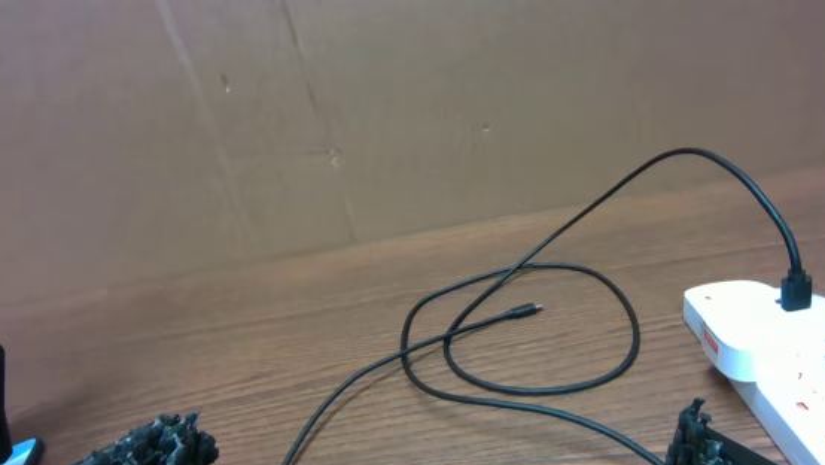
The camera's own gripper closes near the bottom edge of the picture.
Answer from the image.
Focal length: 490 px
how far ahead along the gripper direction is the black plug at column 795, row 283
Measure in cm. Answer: 16.9 cm
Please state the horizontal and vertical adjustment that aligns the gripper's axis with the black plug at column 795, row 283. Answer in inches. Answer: right: 7.9 in, down: 1.9 in
